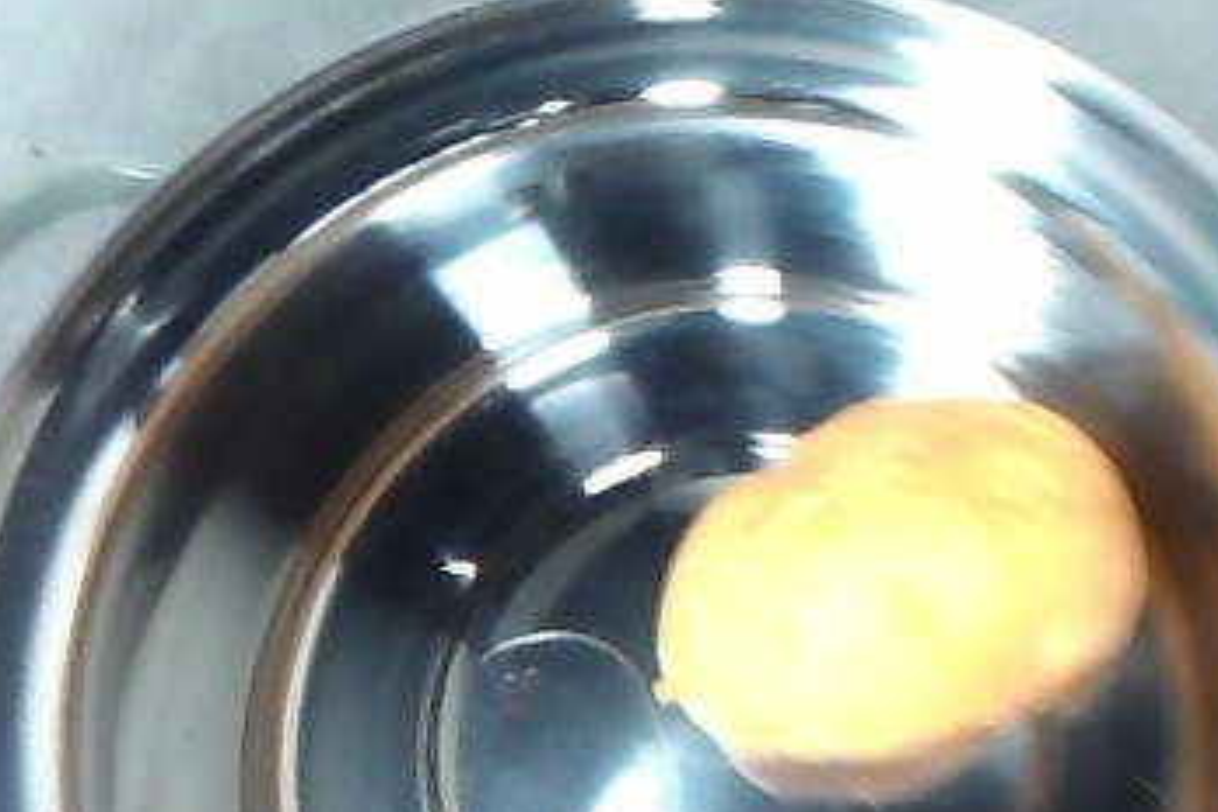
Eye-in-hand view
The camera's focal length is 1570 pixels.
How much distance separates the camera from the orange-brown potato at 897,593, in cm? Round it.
27 cm
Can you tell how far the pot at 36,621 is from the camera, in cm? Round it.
26 cm
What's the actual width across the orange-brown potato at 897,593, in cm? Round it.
9 cm
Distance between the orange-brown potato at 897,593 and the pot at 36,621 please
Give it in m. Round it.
0.14 m
